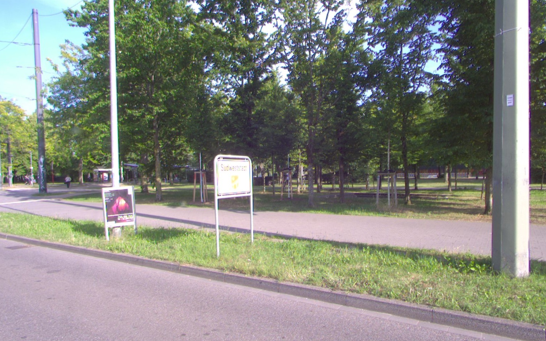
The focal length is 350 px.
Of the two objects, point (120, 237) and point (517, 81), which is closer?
point (517, 81)

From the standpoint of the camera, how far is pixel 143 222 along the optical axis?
1015 cm

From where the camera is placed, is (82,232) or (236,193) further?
(82,232)

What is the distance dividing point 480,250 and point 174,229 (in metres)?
6.70

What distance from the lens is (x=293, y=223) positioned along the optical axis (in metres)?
9.28

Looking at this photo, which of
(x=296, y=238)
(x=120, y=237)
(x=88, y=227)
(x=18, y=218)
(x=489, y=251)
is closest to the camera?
(x=489, y=251)

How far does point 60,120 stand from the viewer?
78.0ft

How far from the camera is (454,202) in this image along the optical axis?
1497 centimetres

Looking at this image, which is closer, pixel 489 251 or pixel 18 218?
pixel 489 251

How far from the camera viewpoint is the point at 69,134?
75.3 feet

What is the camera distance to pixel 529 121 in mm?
4391

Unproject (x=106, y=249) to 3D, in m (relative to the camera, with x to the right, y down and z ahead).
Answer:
(-3.46, 1.58, 7.38)

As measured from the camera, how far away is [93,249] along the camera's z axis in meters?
7.52

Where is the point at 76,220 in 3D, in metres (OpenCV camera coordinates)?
(-6.17, 1.51, 11.22)

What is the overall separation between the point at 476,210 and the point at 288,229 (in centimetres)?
728

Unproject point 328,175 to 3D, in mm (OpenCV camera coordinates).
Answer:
(7588, 598, 47344)

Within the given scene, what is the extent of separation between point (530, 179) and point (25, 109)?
53.1 meters

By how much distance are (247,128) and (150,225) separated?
5.98 metres

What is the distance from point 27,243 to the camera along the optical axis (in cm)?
899

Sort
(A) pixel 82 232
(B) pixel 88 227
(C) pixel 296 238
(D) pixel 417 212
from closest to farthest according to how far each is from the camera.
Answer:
(C) pixel 296 238 → (A) pixel 82 232 → (B) pixel 88 227 → (D) pixel 417 212

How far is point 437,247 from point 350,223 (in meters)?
3.02

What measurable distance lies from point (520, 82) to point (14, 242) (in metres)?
11.3

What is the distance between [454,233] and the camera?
7305mm
